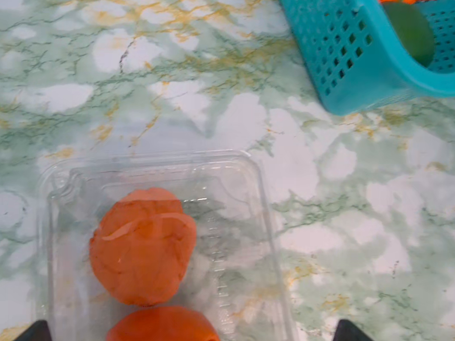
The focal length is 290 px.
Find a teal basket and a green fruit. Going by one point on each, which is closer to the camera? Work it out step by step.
Teal basket: pixel (366, 74), depth ≈ 20.7 cm
Green fruit: pixel (411, 25), depth ≈ 23.2 cm
Comparison: 20.7 < 23.2
Closer: teal basket
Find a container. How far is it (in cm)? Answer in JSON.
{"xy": [231, 287], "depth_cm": 21.9}
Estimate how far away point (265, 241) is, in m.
0.233
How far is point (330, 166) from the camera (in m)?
0.262
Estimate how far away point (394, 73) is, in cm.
17.1
